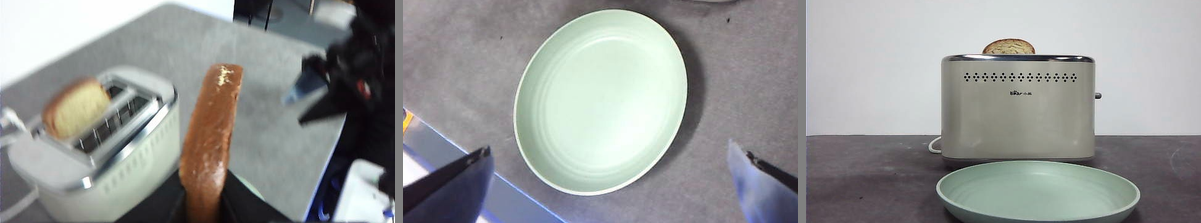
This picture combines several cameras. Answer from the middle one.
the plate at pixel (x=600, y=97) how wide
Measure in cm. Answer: The plate at pixel (x=600, y=97): about 19.6 cm.
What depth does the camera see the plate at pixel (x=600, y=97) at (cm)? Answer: The depth is 37.0 cm.
